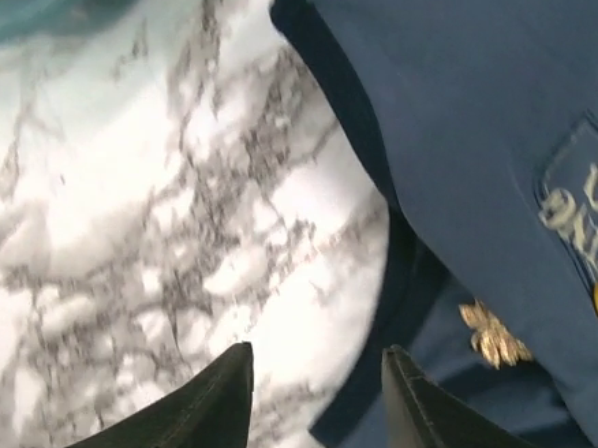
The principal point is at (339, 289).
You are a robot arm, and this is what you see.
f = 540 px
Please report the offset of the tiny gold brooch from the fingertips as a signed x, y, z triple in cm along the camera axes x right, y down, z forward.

(8.5, 0.8, 12.7)

